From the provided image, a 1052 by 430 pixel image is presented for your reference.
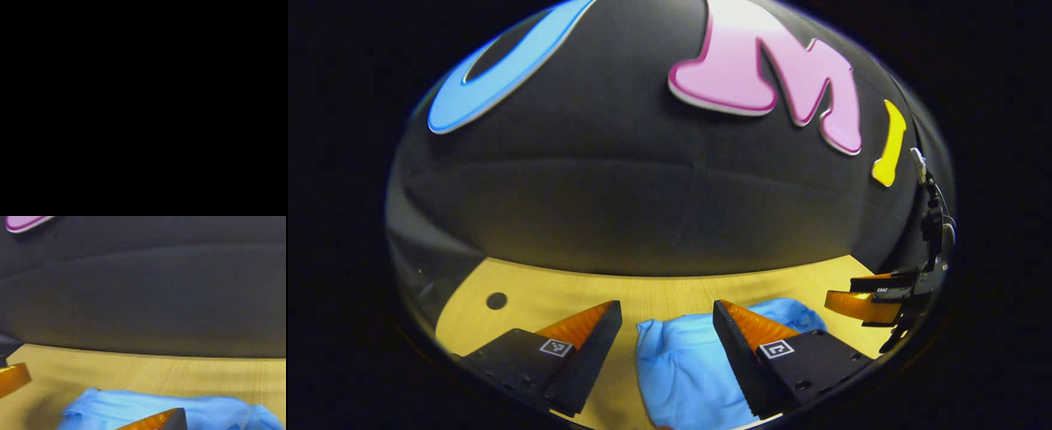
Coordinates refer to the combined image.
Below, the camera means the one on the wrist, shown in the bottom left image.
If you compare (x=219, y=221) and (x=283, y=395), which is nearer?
(x=219, y=221)

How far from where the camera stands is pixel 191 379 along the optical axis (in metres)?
0.339

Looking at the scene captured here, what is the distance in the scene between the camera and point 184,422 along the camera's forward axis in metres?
0.145

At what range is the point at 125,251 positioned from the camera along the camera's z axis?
240mm

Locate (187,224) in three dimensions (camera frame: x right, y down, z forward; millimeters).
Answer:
(33, -108, 186)

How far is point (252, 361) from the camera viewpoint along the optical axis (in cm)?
31.9

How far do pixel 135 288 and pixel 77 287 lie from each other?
11.0 centimetres

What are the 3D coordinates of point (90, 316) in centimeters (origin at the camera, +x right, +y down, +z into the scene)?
(-9.9, -1.5, 37.8)

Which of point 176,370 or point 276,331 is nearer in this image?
point 276,331

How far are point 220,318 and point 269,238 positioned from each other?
141 mm

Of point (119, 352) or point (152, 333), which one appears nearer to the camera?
point (152, 333)

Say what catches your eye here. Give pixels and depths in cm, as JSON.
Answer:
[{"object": "booth wall", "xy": [239, 297], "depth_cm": 23.0}]

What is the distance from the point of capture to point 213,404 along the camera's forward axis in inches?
10.48

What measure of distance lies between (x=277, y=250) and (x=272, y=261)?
0.016m

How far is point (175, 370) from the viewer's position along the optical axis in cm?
37.3

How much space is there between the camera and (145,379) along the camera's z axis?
0.381 metres

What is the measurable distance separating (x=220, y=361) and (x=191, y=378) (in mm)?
63

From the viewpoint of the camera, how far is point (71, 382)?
1.474 ft
